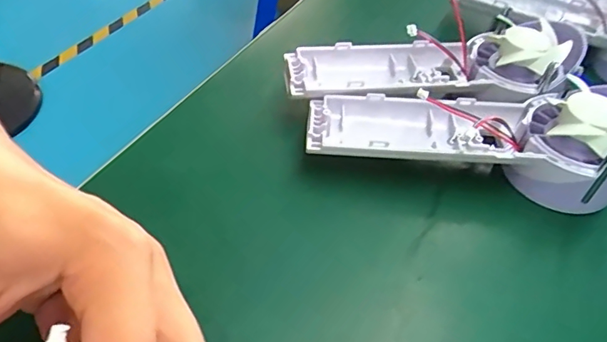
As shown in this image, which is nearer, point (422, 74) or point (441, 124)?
point (441, 124)

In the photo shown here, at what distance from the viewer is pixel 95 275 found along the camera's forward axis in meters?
0.14

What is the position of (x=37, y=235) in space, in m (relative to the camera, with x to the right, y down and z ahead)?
(-0.075, 0.018, 0.137)

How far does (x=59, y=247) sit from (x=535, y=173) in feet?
0.74

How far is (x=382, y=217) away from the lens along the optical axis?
27.2cm

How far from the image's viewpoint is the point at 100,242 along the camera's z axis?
0.462 feet

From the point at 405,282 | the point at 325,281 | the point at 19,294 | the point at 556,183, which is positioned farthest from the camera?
the point at 325,281

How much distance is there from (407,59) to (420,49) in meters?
0.01

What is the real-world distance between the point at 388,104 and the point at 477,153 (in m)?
0.06

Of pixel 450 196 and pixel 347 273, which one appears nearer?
pixel 450 196

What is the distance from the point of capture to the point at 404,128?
0.910ft

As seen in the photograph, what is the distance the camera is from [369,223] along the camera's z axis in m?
0.28

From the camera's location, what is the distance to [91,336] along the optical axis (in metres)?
0.13

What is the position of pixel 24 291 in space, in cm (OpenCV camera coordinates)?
(-8.0, 3.4, 13.8)

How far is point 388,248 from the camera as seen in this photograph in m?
0.28

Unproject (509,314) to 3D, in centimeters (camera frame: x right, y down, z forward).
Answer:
(10.8, 7.6, 25.5)

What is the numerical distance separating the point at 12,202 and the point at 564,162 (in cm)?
24.0

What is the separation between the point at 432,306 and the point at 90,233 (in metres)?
0.20

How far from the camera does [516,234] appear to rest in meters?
0.25

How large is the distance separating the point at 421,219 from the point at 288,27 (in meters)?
0.98

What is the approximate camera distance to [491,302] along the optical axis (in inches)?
10.15

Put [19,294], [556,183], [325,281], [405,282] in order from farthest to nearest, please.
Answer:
[325,281] > [405,282] > [556,183] > [19,294]

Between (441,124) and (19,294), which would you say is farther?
(441,124)
